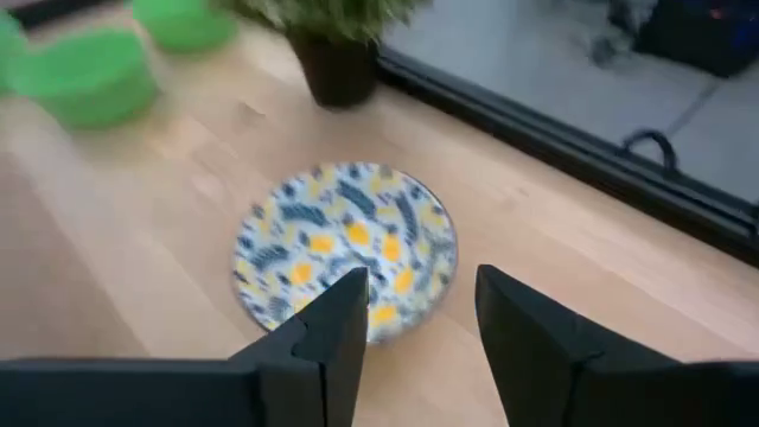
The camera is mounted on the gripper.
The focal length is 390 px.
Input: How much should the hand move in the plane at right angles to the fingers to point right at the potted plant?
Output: Shift it 0.043 m to the left and 0.083 m up.
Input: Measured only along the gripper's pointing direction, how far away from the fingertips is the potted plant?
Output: 0.185 m forward.
